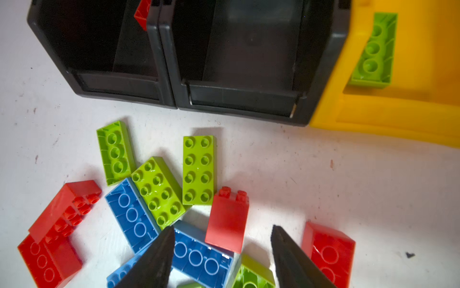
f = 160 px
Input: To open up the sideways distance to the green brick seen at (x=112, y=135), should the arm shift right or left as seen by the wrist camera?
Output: Right
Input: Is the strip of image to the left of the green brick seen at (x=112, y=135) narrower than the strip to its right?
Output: Yes
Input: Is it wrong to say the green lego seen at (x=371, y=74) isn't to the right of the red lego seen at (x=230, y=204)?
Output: Yes
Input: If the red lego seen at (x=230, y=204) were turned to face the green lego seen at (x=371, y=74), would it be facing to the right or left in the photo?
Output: Right
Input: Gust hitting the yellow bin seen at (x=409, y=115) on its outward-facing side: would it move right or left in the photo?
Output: Left
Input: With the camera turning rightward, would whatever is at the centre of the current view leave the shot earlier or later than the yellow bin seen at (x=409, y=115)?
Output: Earlier
